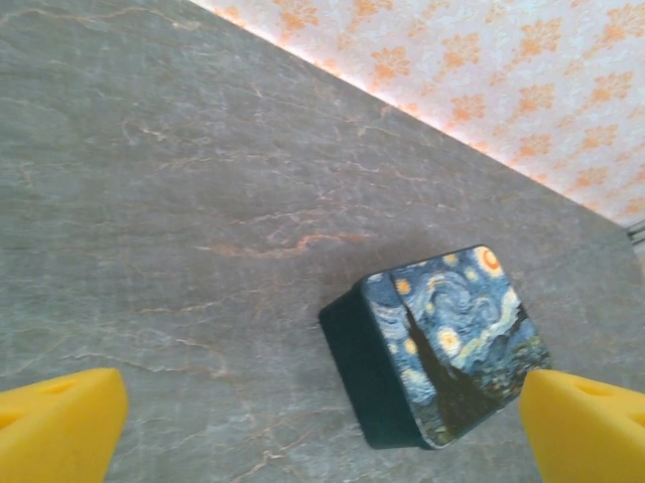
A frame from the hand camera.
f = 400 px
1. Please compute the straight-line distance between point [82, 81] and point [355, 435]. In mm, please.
385 mm
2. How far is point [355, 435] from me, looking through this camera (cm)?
31.6 cm
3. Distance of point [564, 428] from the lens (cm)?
7.9 cm
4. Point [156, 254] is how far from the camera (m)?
0.310 m
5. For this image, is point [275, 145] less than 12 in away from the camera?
No
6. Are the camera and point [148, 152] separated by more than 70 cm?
No
